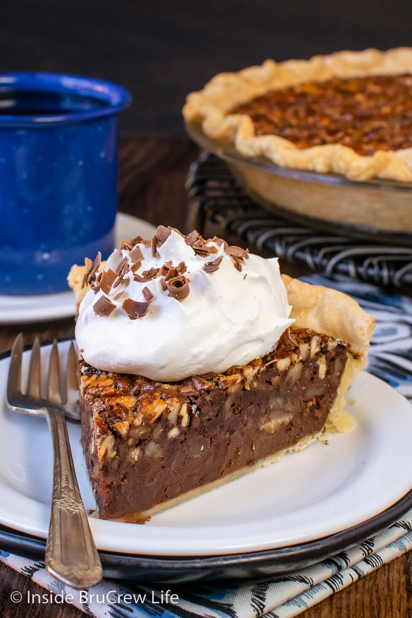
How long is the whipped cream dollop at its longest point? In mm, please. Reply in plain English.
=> I'd put the whipped cream dollop at 74mm.
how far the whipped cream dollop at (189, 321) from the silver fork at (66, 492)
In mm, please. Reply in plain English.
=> Roughly 73mm.
